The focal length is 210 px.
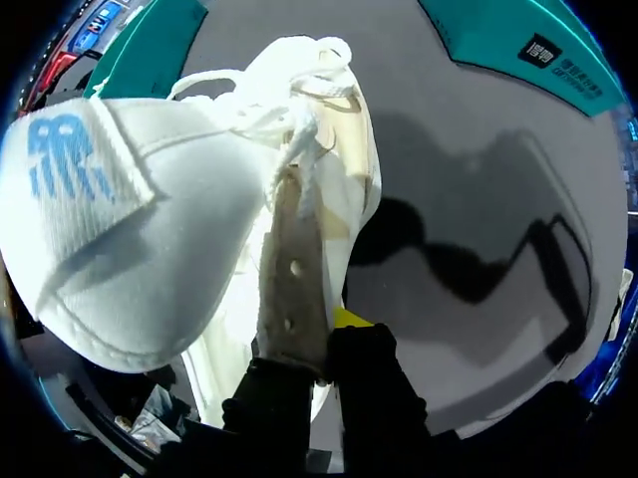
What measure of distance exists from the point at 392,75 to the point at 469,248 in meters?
0.20

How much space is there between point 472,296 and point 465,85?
231mm

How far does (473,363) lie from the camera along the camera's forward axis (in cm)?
17.1

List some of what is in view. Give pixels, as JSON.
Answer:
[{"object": "shoe", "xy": [151, 229]}]

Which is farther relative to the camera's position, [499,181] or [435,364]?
[435,364]

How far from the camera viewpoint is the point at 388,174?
0.601 ft

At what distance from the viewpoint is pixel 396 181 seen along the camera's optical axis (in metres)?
0.18

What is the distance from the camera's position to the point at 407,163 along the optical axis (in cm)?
17.8

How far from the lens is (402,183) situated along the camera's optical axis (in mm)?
181

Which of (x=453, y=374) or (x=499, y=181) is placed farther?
(x=453, y=374)

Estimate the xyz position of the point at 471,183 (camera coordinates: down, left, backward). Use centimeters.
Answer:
(-4.5, -14.3, -16.6)

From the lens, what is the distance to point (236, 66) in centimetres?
20.8

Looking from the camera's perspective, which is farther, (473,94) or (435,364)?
(435,364)

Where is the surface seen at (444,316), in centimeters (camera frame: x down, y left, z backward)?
(9.0, -12.5, -17.9)

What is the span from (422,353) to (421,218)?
0.15 m

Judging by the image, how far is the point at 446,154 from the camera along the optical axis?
0.555ft

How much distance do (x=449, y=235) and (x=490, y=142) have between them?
0.11 m

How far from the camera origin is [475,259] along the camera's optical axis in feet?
0.56
